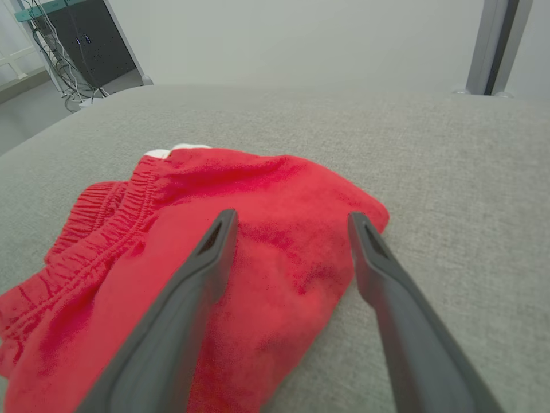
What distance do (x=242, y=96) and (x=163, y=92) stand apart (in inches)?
6.44

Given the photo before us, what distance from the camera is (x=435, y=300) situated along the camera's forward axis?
122mm

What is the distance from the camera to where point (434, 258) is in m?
0.136

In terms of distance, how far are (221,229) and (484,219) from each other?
142mm

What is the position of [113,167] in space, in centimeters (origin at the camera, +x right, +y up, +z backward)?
(-15.4, 3.7, -27.8)

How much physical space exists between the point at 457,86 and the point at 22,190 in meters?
0.661

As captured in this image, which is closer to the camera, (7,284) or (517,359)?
(517,359)

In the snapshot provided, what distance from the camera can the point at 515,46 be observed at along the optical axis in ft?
1.352

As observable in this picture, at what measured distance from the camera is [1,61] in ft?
5.968

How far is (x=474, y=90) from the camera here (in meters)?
0.486

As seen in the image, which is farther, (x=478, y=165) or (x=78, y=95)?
(x=78, y=95)

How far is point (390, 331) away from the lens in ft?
0.220

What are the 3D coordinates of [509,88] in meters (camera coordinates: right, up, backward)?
(0.412, 0.208, -0.455)

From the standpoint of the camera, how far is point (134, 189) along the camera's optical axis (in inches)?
6.40

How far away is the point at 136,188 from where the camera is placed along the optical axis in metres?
0.162

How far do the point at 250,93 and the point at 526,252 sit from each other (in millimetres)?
337

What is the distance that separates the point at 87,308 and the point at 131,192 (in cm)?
6.4

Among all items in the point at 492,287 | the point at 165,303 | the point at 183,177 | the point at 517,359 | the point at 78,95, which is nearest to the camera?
the point at 165,303

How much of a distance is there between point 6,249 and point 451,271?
1.012 feet

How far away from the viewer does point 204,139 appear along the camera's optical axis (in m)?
0.282

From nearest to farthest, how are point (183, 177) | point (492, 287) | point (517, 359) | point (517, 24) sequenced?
1. point (517, 359)
2. point (492, 287)
3. point (183, 177)
4. point (517, 24)

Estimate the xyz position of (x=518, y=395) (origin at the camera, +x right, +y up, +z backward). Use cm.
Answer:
(8.8, -6.8, -9.2)

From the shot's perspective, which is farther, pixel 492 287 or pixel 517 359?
pixel 492 287
